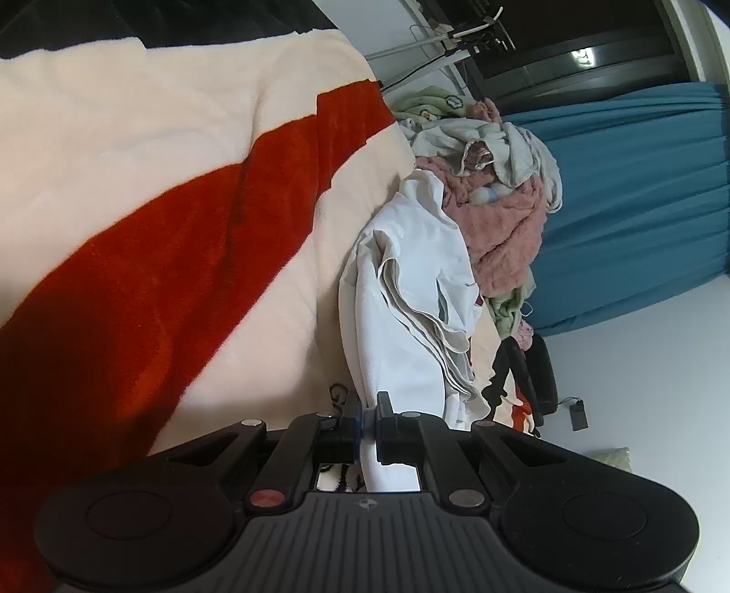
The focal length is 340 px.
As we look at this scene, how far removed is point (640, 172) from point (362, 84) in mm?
1685

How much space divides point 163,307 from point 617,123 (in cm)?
186.6

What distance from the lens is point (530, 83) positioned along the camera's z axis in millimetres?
1263

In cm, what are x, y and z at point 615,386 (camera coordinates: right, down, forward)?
(139.5, 38.7, 152.9)

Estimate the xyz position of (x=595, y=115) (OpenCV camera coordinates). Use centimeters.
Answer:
(105.4, -94.0, 110.9)

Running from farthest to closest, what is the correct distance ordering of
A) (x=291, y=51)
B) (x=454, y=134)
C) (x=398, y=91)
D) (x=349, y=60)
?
(x=398, y=91) > (x=454, y=134) > (x=349, y=60) > (x=291, y=51)

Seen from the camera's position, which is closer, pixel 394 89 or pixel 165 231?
pixel 165 231

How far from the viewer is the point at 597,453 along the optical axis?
1311 millimetres

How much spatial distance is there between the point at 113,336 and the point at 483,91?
5.869ft

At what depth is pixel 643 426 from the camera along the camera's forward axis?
1.262m

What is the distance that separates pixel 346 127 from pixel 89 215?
31.8cm

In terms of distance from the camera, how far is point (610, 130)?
114.0 cm

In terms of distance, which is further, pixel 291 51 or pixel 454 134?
pixel 454 134

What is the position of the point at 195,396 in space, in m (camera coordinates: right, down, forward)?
(-0.078, 0.036, 0.138)

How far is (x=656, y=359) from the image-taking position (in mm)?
1442

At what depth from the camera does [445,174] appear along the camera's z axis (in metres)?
1.098

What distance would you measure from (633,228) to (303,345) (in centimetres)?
202.8

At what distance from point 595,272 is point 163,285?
6.967 ft

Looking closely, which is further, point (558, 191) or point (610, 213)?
point (610, 213)

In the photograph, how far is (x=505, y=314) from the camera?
1.420 meters

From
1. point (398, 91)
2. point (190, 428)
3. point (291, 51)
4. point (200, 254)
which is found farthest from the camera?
point (398, 91)

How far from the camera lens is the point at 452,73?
1.213 meters

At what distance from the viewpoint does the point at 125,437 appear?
105mm
